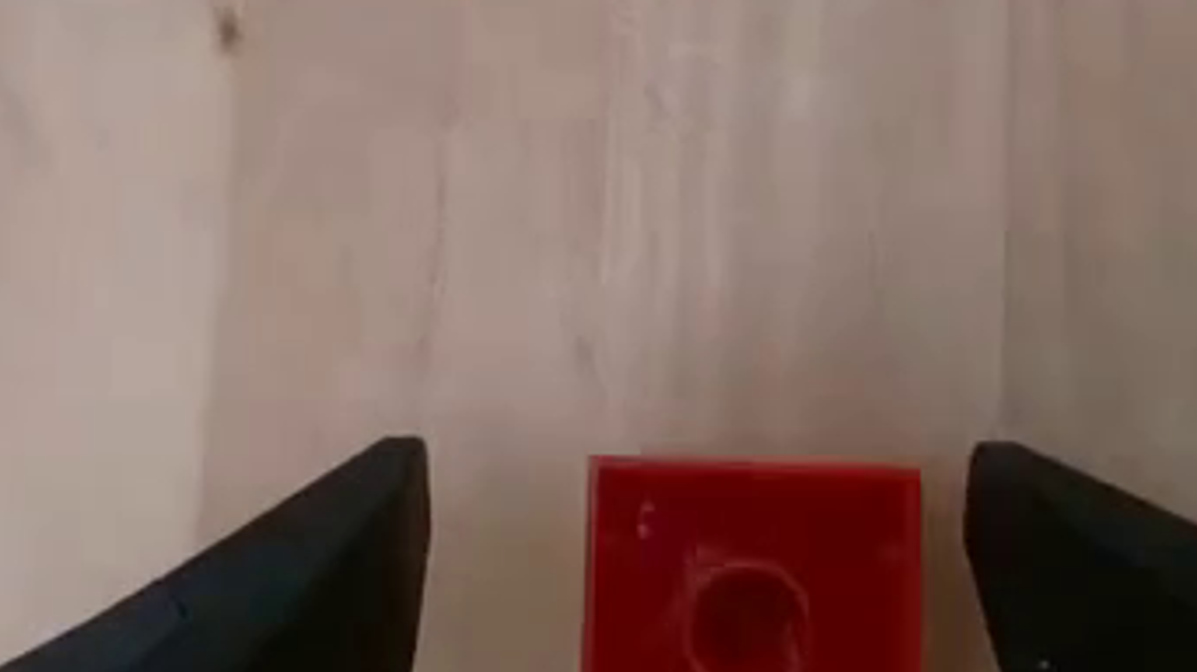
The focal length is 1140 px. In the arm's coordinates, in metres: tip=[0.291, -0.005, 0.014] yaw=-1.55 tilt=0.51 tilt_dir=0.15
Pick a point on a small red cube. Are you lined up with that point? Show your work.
Small red cube: at (750, 642)
Spot straight below the gripper: (699, 509)
Error right in the picture ≈ 0.005 m
Error up in the picture ≈ -0.012 m
Picture right, in the arm's axes = (cos(yaw), sin(yaw)) = (cos(-1.55), sin(-1.55)) = (0.021, -1.000)
Picture up, in the arm's axes = (-sin(yaw), cos(yaw)) = (1.000, 0.021)
Move = error right × picture right + error up × picture up = 0.005 × (0.021, -1.000) + (-0.012) × (1.000, 0.021) = (-0.012, -0.005) m
Goal = tip + move = (0.291, -0.005) + (-0.012, -0.005) = (0.279, -0.010) m
Length of the move = √((-0.012)² + (-0.005)²) = 0.013 m
Lined up (within 0.02 m)? 0.013 < 0.02, so yes
